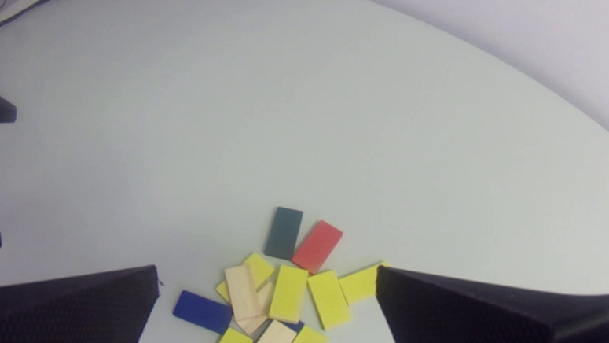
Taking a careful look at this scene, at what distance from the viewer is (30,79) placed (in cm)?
41.6

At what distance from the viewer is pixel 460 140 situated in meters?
0.348

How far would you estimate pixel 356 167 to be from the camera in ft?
1.065

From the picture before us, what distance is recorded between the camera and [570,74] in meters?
0.395

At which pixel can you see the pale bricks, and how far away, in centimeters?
(243,293), 24.6 centimeters

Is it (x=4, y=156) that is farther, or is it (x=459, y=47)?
(x=459, y=47)

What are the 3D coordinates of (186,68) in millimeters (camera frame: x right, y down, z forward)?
(-140, -126, 407)

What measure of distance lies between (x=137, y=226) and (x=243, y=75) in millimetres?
207

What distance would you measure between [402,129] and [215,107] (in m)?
0.194

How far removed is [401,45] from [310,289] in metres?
0.338

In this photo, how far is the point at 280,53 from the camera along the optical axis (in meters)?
0.422

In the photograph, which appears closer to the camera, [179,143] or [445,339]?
[445,339]

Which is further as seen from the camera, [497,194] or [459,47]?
[459,47]

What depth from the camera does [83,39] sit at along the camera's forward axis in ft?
1.527

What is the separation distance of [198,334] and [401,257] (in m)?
0.166

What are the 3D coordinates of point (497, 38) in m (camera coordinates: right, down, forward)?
(0.283, -0.193, 0.444)

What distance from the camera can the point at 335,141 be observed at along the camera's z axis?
1.121 ft

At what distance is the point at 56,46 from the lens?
462mm
